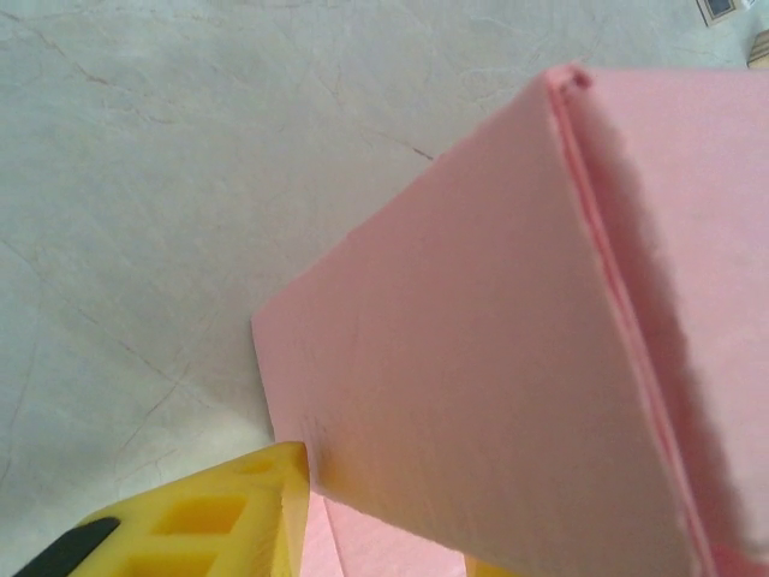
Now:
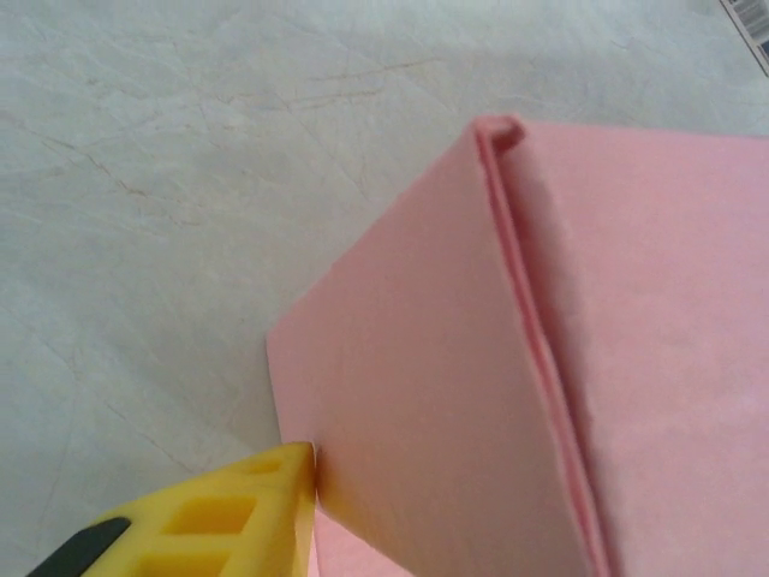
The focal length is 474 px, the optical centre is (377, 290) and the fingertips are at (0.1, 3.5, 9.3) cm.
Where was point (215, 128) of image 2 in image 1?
[183, 16]
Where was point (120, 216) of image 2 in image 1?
[81, 106]
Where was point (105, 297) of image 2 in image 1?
[68, 193]
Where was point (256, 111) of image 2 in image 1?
[227, 3]
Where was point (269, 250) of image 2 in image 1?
[245, 156]
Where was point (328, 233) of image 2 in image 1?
[306, 143]
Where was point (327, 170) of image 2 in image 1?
[302, 75]
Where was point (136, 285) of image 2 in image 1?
[102, 183]
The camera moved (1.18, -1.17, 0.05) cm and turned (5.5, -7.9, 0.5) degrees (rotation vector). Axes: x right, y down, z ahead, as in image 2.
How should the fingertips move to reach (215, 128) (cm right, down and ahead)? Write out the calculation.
Match in image 1: (183, 16)
Lens distortion: small
Corrected for the turn = (183, 16) rotated by (-5.5, 7.9, -0.5) degrees = (261, 85)
Disparity in x = 261 - 215 = 46 px
Pixels from centre = 261 - 377 = -116 px
Depth = (focal length · move right - pixels from centre · move ahead) / disparity = (474 · 1.18 - (-116) · 0.05) / 46 = (559.32 - (-5.8)) / 46 = 565.12 / 46 = 12.3 cm
Right of the camera = (x - centre x) · depth / focal length = (215 - 377) · 12.3 / 474 = -4.2 cm
Down from the camera = (y - centre y) · depth / focal length = (128 - 290) · 12.3 / 474 = -4.2 cm
Offset = (right, down, depth) - fingertips = (-4.2, -4.2, 12.3) - (0.1, 3.5, 9.3) = (-4.3, -7.7, 3.0) cm
Between the fingers? no
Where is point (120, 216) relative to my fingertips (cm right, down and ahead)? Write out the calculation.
Match in image 1: (81, 106)
Lens distortion: small
Corrected for the turn = (81, 106) rotated by (-5.5, 7.9, -0.5) degrees = (171, 169)
Disparity in x = 171 - 120 = 51 px
Pixels from centre = 171 - 377 = -206 px
Depth = (focal length · move right - pixels from centre · move ahead) / disparity = (474 · 1.18 - (-206) · 0.05) / 51 = (559.32 - (-10.3)) / 51 = 569.62 / 51 = 11.2 cm
Right of the camera = (x - centre x) · depth / focal length = (120 - 377) · 11.2 / 474 = -6.1 cm
Down from the camera = (y - centre y) · depth / focal length = (216 - 290) · 11.2 / 474 = -1.7 cm
Offset = (right, down, depth) - fingertips = (-6.1, -1.7, 11.2) - (0.1, 3.5, 9.3) = (-6.2, -5.2, 1.9) cm
Between the fingers? no
